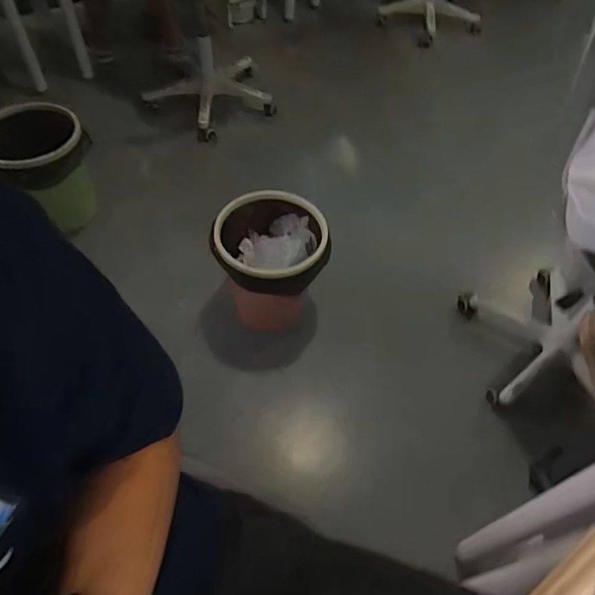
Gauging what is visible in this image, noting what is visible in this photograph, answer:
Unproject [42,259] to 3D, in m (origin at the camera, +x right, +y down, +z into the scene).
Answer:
(-0.716, -0.106, 1.381)

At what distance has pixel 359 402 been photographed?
1588mm

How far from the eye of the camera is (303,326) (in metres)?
1.384

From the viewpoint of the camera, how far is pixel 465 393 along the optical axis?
1445 mm

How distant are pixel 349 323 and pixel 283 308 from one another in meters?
0.349

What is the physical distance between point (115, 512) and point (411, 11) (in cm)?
255.1

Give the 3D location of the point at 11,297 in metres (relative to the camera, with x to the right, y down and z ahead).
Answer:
(-0.790, 0.001, 1.362)

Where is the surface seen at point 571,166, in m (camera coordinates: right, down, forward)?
(0.500, -0.238, 0.897)

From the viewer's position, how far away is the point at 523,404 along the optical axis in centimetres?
131.6

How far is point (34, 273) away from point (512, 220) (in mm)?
1546

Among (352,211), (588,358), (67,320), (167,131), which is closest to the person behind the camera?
(588,358)

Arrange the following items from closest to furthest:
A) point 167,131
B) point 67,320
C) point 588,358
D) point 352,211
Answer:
point 588,358 < point 67,320 < point 167,131 < point 352,211

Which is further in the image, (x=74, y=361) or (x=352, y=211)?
(x=352, y=211)

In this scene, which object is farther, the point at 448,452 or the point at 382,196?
the point at 382,196

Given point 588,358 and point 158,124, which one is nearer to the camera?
point 588,358

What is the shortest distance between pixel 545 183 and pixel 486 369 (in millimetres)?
682

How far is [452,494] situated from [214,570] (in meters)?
1.027

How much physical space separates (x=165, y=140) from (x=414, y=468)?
1440 millimetres

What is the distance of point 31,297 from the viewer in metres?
1.366

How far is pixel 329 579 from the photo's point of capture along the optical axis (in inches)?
18.84

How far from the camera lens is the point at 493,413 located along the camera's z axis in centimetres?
137.4

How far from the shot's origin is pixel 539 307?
60.57 inches

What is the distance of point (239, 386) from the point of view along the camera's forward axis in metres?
1.709
